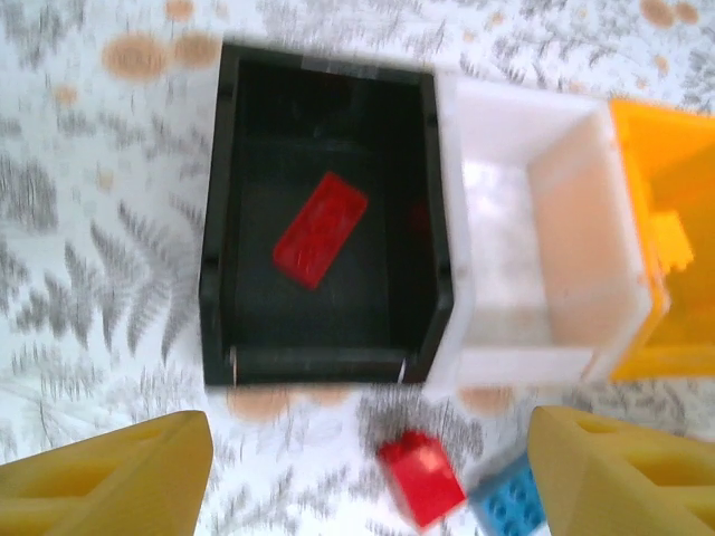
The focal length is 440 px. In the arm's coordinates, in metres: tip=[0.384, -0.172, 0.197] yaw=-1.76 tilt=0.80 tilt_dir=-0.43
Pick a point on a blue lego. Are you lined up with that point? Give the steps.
Blue lego: pixel (508, 503)
Spot straight below the gripper: (297, 420)
Error right in the picture ≈ 0.123 m
Error up in the picture ≈ -0.048 m
Picture right, in the arm's axes = (cos(yaw), sin(yaw)) = (cos(-1.76), sin(-1.76)) = (-0.188, -0.982)
Picture up, in the arm's axes = (-sin(yaw), cos(yaw)) = (0.982, -0.188)
Move = error right * picture right + error up * picture up = 0.123 * (-0.188, -0.982) + (-0.048) * (0.982, -0.188) = (-0.070, -0.112) m
Target = tip + move = (0.384, -0.172) + (-0.070, -0.112) = (0.314, -0.284) m
Length of the move = sqrt((-0.070)^2 + (-0.112)^2) = 0.132 m
Lined up (within 0.02 m)? 0.132 >= 0.02, so no
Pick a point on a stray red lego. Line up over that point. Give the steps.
Stray red lego: pixel (421, 478)
Spot straight below the gripper: (297, 420)
Error right in the picture ≈ 0.065 m
Error up in the picture ≈ -0.030 m
Picture right, in the arm's axes = (cos(yaw), sin(yaw)) = (cos(-1.76), sin(-1.76)) = (-0.188, -0.982)
Picture up, in the arm's axes = (-sin(yaw), cos(yaw)) = (0.982, -0.188)
Move = error right * picture right + error up * picture up = 0.065 * (-0.188, -0.982) + (-0.030) * (0.982, -0.188) = (-0.042, -0.058) m
Target = tip + move = (0.384, -0.172) + (-0.042, -0.058) = (0.342, -0.230) m
Length of the move = sqrt((-0.042)^2 + (-0.058)^2) = 0.072 m
Lined up before moving (within 0.02 m)? 0.072 >= 0.02, so no
